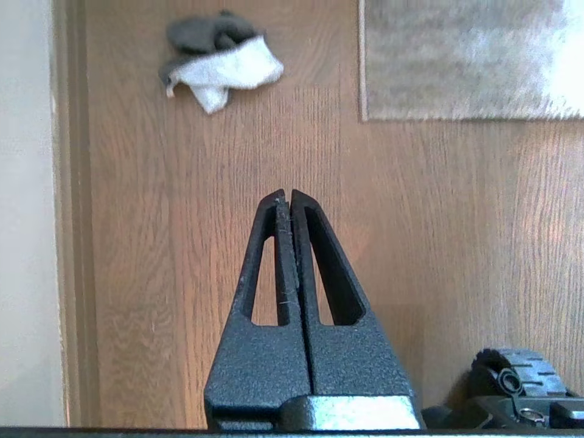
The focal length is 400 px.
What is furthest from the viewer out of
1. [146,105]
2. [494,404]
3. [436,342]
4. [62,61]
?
[436,342]

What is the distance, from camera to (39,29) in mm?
456

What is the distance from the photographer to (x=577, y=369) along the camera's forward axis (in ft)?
2.112

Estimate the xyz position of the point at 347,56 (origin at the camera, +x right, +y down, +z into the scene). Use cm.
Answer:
(7.8, -23.5, 59.0)

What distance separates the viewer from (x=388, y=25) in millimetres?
585

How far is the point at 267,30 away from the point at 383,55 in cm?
17.0

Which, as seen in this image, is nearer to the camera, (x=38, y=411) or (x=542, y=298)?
(x=38, y=411)

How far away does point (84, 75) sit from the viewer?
0.554 metres

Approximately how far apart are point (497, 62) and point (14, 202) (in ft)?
2.156

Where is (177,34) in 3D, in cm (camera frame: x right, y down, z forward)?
(-16.2, -25.8, 54.7)

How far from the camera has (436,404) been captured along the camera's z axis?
0.632m

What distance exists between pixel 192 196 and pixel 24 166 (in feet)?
0.734

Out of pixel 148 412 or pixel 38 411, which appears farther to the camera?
pixel 148 412

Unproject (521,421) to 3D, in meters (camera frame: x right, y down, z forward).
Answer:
(0.231, 0.206, 0.423)

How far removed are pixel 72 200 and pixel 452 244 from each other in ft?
1.808

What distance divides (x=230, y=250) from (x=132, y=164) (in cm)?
19.5

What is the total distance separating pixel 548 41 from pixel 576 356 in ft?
1.537

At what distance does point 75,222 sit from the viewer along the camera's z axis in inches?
20.47

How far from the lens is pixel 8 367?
40.0cm

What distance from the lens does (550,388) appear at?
0.510 meters

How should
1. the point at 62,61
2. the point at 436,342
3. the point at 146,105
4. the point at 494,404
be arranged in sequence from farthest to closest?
the point at 436,342, the point at 146,105, the point at 62,61, the point at 494,404

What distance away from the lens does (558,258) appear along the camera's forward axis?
2.080 ft
